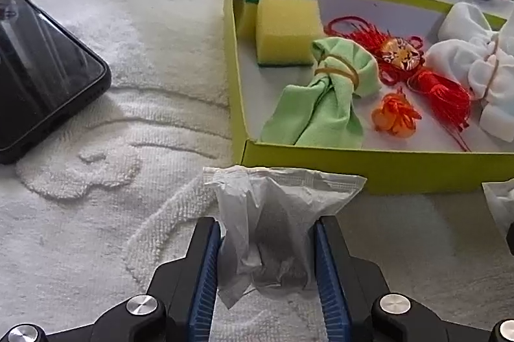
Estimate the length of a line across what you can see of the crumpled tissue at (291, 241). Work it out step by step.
Real span ≈ 3.8 cm
Opposite edges: (282, 168), (298, 289)
Span in pixels = √((298 − 282)² + (289 − 168)²) = 122 px
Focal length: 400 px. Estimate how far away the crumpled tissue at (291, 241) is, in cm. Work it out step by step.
Depth = focal length × real span / span in pixels = 400 × 3.8 / 122 = 12.5 cm
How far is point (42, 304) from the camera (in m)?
0.122
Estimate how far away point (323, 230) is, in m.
0.109
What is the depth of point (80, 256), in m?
0.140
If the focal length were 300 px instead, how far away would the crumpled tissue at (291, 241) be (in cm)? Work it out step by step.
Depth = focal length × real span / span in pixels = 300 × 3.8 / 122 = 9.3 cm
